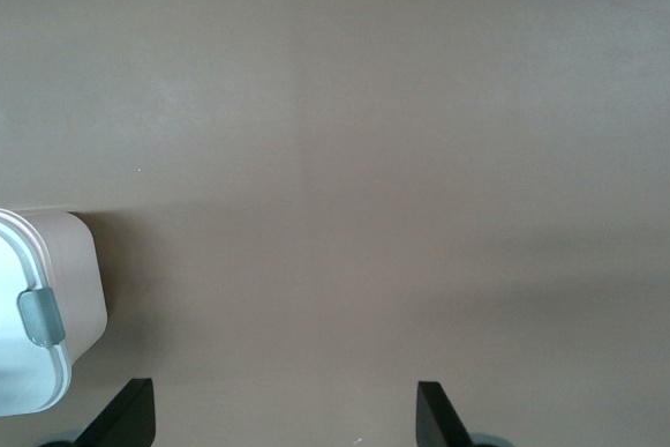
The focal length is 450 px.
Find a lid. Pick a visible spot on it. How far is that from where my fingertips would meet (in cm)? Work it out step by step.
Where the fingertips would meet: pixel (290, 393), depth ≈ 16.4 cm
Lid: pixel (8, 356), depth ≈ 48.9 cm
Forward = object depth - fingertip depth = 48.9 - 16.4 = 32.5 cm
Right of the fingertips ≈ -33.4 cm
Down from the fingertips ≈ 7.9 cm
Total distance = sqrt(forward^2 + right^2 + down^2) = sqrt(32.5^2 + (-33.4)^2 + 7.9^2) = 47.3 cm
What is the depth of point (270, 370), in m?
0.642
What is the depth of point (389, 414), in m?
0.640
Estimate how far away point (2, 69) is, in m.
0.592
